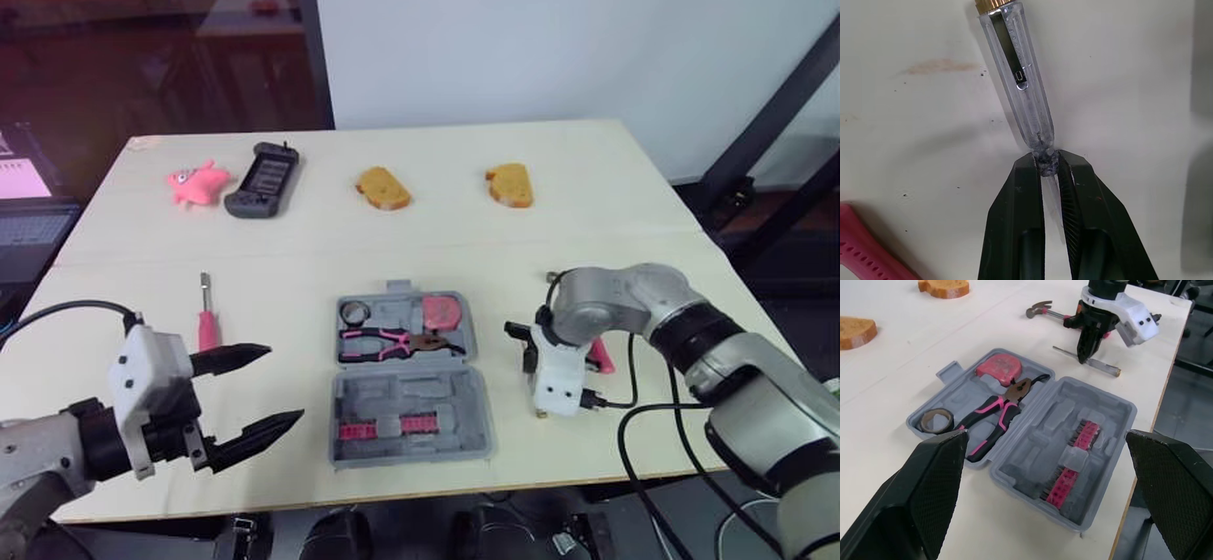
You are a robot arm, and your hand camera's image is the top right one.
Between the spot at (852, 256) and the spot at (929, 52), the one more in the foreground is the spot at (929, 52).
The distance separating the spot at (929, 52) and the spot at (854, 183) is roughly 7.0 cm.
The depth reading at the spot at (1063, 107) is 9.1 cm.
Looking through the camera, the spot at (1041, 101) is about 8.8 cm away.
